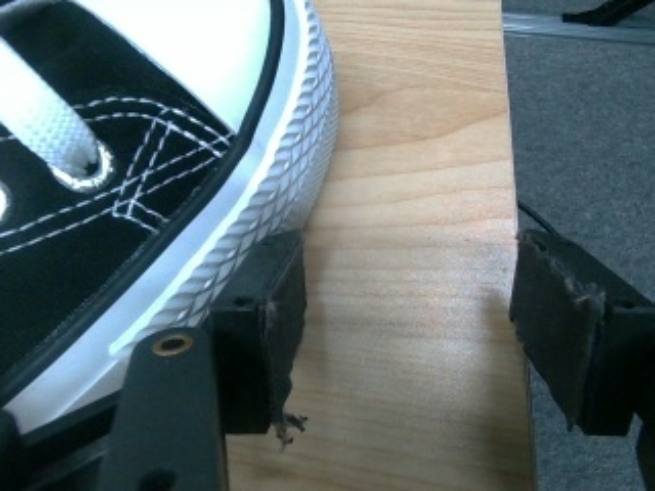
Estimate depth: the spot at (342, 91). Roughly is fine. Answer: 0.15 m
Estimate depth: the spot at (324, 385). Roughly is fine. Answer: 0.11 m
Estimate depth: the spot at (625, 27). Roughly is fine. Answer: 0.95 m
Estimate depth: the spot at (82, 219). Roughly is fine. Answer: 0.12 m
Estimate depth: the spot at (434, 109). Roughly is fine. Answer: 0.15 m
Estimate depth: the spot at (582, 410). Roughly is fine. Answer: 0.07 m
what is distance of the spot at (469, 46) to the camera
Roughly is fine. Answer: 0.16 m
How distant is the spot at (342, 91) from the spot at (625, 27)? Roughly is fine. Answer: 1.13 m
